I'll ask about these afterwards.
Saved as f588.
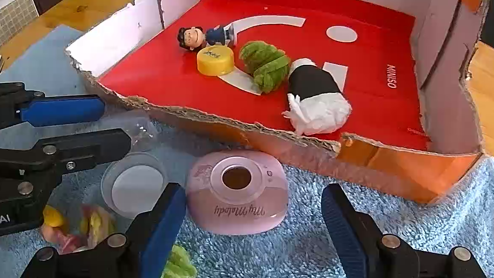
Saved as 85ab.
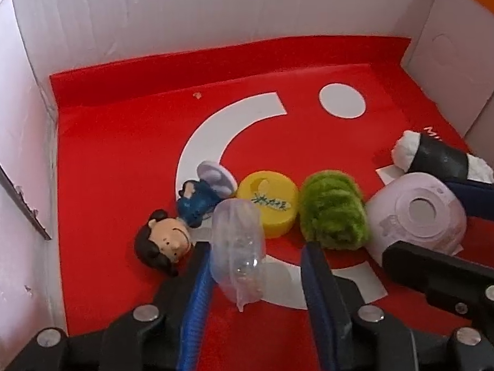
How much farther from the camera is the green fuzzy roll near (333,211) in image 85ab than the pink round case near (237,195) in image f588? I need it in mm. 28 millimeters
